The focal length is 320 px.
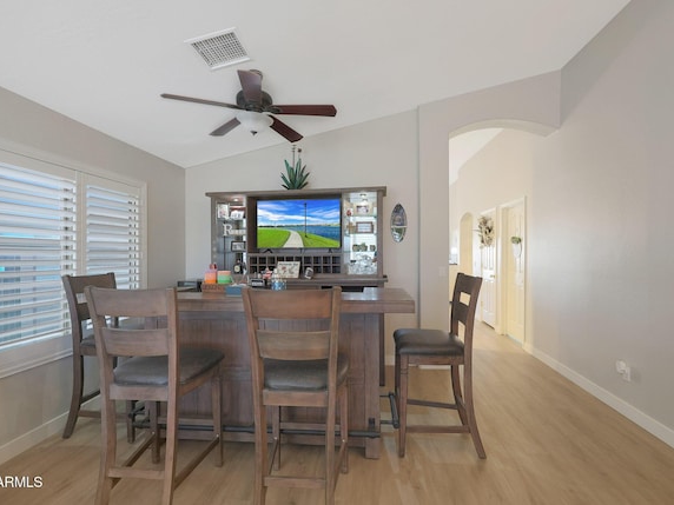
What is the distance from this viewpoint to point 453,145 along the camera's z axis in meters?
6.02

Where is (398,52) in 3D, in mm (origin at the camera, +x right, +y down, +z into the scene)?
(529, -1720, 2793)

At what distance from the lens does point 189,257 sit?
4352 millimetres

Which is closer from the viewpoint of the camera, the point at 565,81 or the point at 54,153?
the point at 54,153

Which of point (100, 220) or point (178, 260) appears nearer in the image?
point (100, 220)

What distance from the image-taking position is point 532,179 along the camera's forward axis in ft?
13.9

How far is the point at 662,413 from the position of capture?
2329 millimetres

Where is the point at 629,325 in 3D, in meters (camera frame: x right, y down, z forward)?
(2.38, 0.59, 2.66)

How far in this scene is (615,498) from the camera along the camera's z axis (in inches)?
68.5

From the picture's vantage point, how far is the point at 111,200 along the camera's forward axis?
3048mm

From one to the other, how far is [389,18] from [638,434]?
139 inches

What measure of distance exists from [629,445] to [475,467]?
1.19 m

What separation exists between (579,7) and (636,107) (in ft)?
3.09

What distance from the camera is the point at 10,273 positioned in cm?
215

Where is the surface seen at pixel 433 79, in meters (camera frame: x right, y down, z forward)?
(0.99, -1.78, 3.35)

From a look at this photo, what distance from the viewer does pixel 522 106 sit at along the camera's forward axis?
3.69 metres

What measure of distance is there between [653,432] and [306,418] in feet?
8.27

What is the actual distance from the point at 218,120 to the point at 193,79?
2.36ft

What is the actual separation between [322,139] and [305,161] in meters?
0.35

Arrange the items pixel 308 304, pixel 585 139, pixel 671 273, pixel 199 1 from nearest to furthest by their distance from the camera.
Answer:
pixel 308 304 → pixel 199 1 → pixel 671 273 → pixel 585 139

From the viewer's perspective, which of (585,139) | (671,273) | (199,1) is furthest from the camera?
(585,139)

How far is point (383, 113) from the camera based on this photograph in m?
4.00

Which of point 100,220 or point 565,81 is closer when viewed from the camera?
point 100,220
